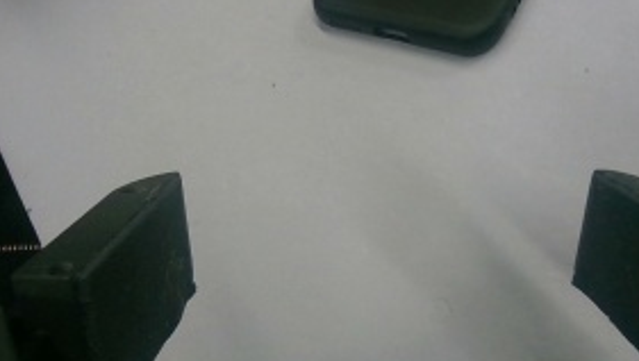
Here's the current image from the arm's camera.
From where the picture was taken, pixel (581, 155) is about one hundred forty-three millimetres away.
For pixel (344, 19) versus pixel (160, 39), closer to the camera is pixel (344, 19).
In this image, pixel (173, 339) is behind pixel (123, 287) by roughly ninety millimetres.
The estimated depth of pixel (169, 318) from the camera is eighty-nine millimetres.
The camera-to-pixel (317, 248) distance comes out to one hundred sixty-one millimetres.
